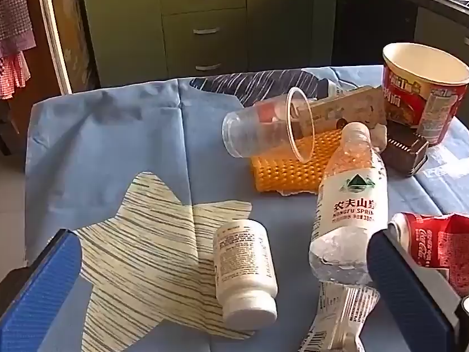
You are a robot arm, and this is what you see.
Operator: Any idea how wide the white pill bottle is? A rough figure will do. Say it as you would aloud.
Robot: Forty-four millimetres.
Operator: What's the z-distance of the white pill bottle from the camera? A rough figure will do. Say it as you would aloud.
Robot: Two hundred forty-three millimetres.
